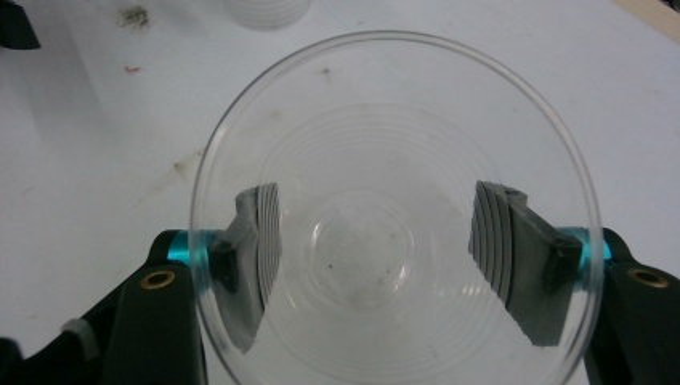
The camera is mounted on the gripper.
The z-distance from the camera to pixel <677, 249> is 7.7 inches.
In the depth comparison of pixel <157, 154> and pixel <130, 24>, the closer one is pixel <157, 154>.
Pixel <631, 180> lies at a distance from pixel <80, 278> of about 12.8 inches.
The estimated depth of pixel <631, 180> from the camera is 8.5 inches.
